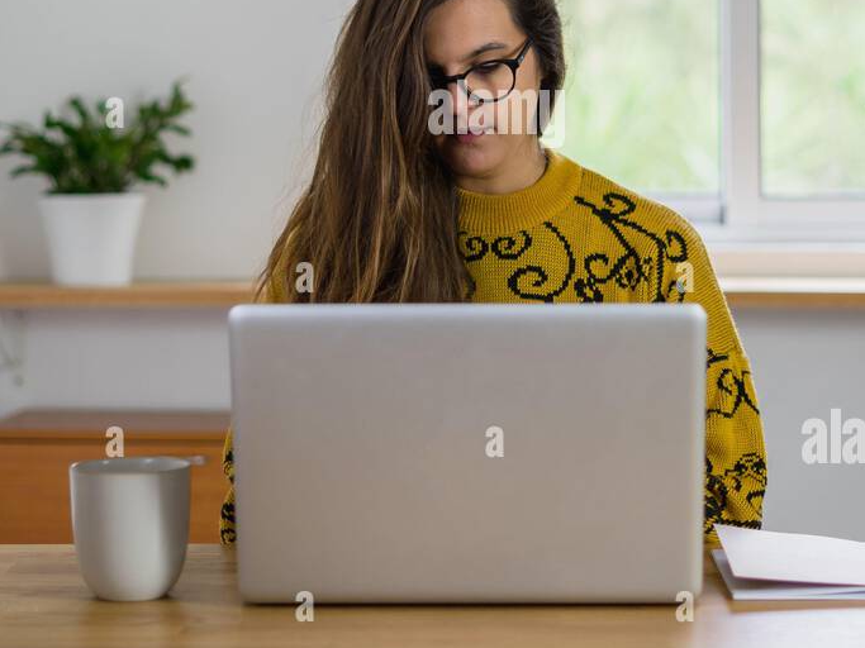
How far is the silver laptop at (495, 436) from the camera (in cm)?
124.1
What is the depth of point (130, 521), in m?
1.335
